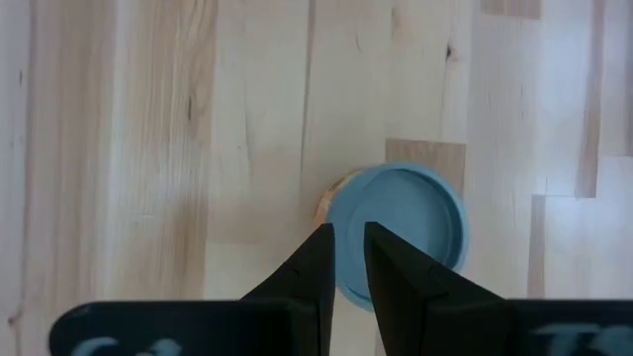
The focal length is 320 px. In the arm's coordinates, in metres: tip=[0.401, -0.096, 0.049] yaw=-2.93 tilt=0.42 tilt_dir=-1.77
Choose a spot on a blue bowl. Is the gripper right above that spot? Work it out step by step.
Blue bowl: at (399, 196)
Going straight down, the gripper lands at: (321, 223)
Gap right in the picture ≈ 0.030 m
Gap up in the picture ≈ 0.014 m
Picture right, in the arm's axes = (cos(yaw), sin(yaw)) = (cos(-2.93), sin(-2.93)) = (-0.978, -0.210)
Picture up, in the arm's axes = (-sin(yaw), cos(yaw)) = (0.210, -0.978)
Move = gap right × picture right + gap up × picture up = 0.030 × (-0.978, -0.210) + 0.014 × (0.210, -0.978) = (-0.026, -0.020) m
Goal = tip + move = (0.401, -0.096) + (-0.026, -0.020) = (0.375, -0.116) m
Distance to move = √((-0.026)² + (-0.020)²) = 0.033 m
Lined up (within 0.02 m)? 0.033 ≥ 0.02, so no
